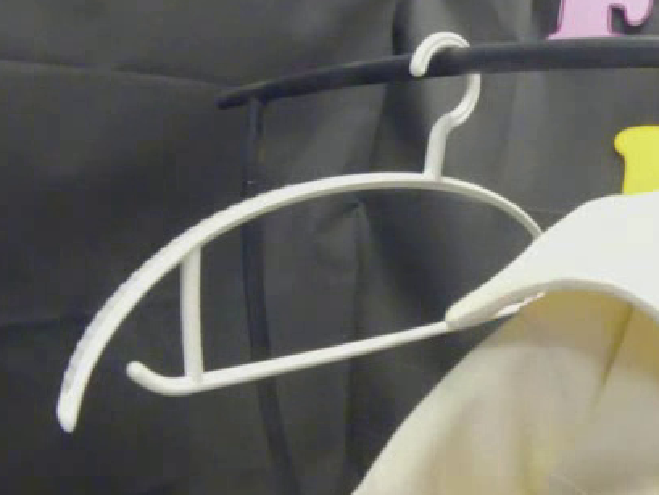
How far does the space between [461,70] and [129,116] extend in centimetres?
68.8

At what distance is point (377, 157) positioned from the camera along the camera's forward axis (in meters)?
0.948

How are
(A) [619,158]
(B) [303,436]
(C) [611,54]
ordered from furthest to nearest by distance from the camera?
1. (B) [303,436]
2. (A) [619,158]
3. (C) [611,54]

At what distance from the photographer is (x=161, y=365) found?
2.793 feet

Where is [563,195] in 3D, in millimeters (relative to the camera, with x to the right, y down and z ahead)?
(401, -106, 823)

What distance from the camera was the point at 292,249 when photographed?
0.995 meters

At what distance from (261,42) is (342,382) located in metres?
0.784

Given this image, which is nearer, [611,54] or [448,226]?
[611,54]

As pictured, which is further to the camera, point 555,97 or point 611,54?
point 555,97

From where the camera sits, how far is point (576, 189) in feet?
2.659

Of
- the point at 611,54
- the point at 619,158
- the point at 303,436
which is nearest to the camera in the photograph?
the point at 611,54

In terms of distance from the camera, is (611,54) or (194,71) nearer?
(611,54)

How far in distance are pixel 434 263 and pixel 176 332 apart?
481 mm

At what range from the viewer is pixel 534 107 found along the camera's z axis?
0.866 m

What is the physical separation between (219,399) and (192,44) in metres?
0.704

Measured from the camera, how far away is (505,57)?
0.258m

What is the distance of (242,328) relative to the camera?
3.074 feet

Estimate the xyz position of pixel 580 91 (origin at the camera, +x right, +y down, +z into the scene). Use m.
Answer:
(0.433, -0.334, 0.815)

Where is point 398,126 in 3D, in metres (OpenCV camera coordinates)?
(0.117, -0.251, 0.926)

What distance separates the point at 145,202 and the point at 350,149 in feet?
1.269

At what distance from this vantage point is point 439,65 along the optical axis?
27.8 centimetres

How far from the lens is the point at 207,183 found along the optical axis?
2.958 ft

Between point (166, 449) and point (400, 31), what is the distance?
107.0cm
